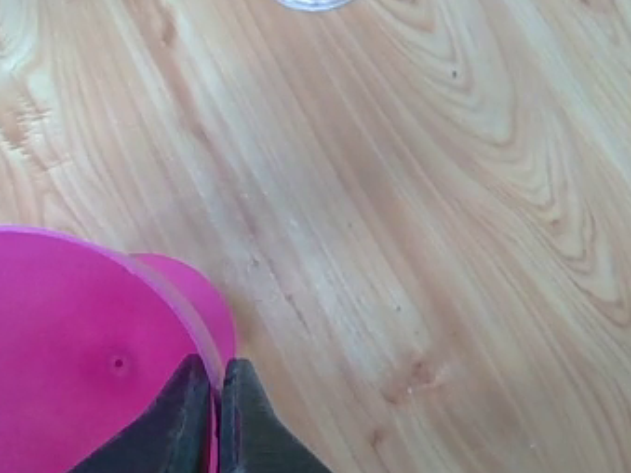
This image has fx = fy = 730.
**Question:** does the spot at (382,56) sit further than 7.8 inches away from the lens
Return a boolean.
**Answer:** true

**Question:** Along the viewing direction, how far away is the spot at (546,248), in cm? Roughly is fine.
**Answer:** 35 centimeters

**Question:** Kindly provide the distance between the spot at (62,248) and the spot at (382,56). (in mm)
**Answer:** 259 millimeters

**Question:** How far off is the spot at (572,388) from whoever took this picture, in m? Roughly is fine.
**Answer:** 0.34 meters

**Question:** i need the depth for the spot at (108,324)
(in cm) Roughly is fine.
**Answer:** 15 centimeters

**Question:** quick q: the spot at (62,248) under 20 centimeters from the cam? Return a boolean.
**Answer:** true

